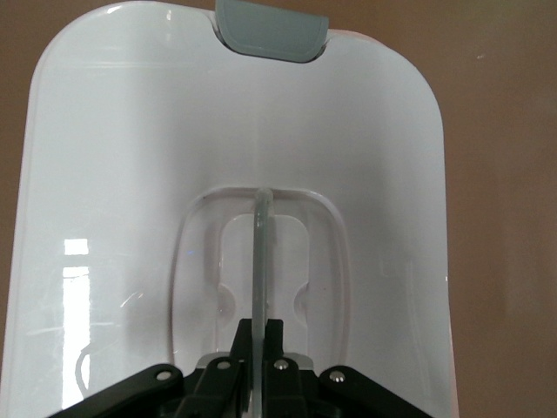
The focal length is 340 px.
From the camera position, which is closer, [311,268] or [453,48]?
[311,268]

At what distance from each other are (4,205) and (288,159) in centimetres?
26.9

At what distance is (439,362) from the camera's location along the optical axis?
18.6 cm

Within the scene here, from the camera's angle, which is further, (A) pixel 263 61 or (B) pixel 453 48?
(B) pixel 453 48

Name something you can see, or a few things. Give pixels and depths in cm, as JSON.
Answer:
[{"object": "thin upright handle", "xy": [261, 252], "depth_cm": 18.0}]

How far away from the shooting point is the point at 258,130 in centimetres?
19.8

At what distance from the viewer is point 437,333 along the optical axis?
18.8 cm

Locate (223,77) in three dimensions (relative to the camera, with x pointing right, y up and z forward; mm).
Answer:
(-33, 76, 190)

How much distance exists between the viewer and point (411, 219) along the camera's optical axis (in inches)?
7.70

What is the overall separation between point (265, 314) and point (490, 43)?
47.5 cm

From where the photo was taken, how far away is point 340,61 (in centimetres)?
19.4

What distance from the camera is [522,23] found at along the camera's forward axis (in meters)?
0.450

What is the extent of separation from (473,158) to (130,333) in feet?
1.379

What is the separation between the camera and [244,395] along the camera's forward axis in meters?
0.124

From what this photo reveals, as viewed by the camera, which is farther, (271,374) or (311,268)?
(311,268)

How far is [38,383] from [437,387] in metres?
0.199

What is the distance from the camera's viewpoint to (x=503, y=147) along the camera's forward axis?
0.430m

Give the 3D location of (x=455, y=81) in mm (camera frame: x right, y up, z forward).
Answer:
(218, 164, 418)
